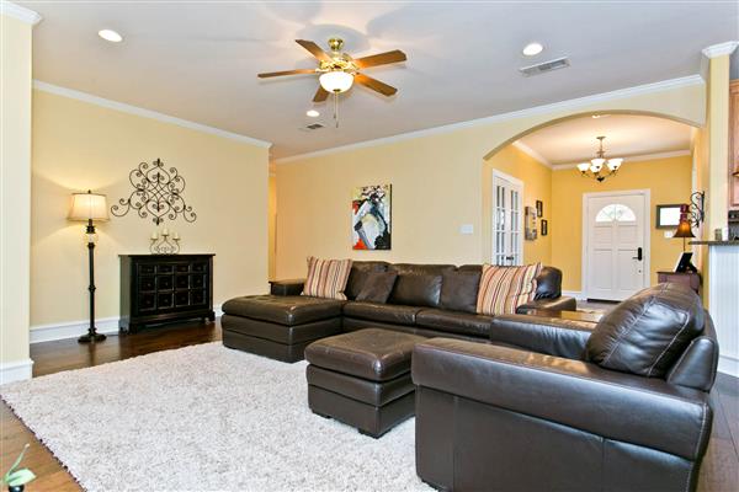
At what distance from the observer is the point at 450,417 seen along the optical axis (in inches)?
63.0

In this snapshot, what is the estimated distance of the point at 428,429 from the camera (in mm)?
1678

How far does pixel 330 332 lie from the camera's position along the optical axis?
13.4 feet

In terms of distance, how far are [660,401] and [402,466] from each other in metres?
1.16

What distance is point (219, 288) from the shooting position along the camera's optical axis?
5.93 metres

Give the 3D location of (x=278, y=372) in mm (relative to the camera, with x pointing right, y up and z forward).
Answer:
(-750, -1046, 3299)

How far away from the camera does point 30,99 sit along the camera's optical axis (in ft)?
9.90

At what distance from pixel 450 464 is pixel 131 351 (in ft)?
11.5

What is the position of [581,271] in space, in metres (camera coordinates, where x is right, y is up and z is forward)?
(4.36, -0.52, 8.18)

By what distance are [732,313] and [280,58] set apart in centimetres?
441

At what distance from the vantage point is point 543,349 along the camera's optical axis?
2.18 m

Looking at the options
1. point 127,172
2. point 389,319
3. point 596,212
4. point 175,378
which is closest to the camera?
point 175,378

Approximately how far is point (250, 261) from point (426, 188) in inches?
118

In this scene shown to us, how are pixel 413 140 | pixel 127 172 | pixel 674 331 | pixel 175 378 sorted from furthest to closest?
pixel 413 140 → pixel 127 172 → pixel 175 378 → pixel 674 331

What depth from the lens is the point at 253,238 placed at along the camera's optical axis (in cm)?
644

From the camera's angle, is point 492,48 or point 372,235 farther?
point 372,235

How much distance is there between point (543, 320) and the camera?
7.50ft

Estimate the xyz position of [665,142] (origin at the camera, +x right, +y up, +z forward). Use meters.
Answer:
(4.84, 1.70, 6.51)

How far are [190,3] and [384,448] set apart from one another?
3131 mm

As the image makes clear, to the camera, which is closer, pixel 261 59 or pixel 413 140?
pixel 261 59

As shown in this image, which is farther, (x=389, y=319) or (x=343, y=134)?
(x=343, y=134)

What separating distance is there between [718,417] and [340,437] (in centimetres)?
236

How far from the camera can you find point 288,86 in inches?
166
